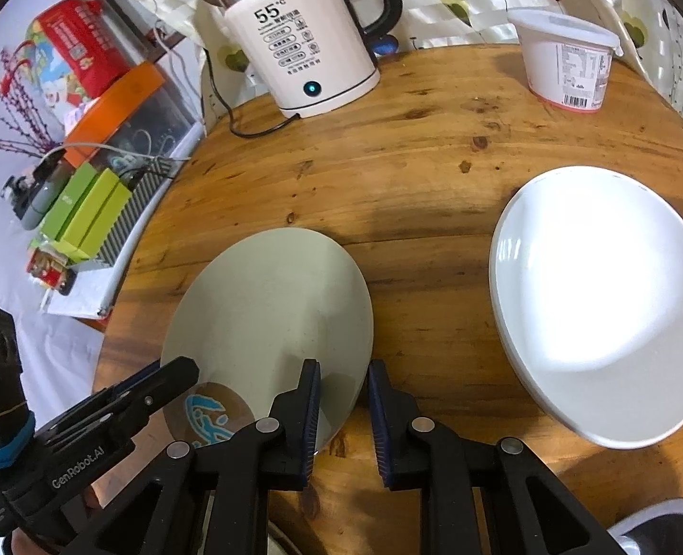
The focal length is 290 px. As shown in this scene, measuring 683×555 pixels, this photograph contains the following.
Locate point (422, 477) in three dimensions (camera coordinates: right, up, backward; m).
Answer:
(0.021, -0.052, -0.062)

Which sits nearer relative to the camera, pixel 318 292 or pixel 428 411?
pixel 428 411

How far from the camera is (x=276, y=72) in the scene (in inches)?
10.69

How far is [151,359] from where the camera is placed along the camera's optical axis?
22.1 cm

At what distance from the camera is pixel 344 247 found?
0.640 feet

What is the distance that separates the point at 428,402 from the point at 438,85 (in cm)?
31.6

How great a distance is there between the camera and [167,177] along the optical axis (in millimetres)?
453

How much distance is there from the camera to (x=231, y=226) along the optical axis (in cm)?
26.1

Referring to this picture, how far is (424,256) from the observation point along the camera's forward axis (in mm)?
169

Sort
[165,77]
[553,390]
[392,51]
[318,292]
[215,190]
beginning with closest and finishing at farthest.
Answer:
[553,390] → [318,292] → [215,190] → [392,51] → [165,77]

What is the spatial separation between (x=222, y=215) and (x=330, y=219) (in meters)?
0.13

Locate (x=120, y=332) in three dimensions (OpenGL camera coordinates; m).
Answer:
(-0.256, -0.060, -0.266)

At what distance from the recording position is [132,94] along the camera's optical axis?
1.238 feet

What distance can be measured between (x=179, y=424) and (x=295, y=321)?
0.10 m

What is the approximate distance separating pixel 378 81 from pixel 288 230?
0.907 feet

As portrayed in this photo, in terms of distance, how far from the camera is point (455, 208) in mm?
178

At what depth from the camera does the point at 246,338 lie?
0.510 feet

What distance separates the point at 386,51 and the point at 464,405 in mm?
484

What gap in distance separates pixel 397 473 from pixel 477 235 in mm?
143

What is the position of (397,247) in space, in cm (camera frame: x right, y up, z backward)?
(3.5, 1.9, -18.0)

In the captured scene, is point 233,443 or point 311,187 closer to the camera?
point 233,443

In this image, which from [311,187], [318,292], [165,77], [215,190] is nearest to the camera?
[318,292]

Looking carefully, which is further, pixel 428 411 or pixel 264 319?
pixel 264 319
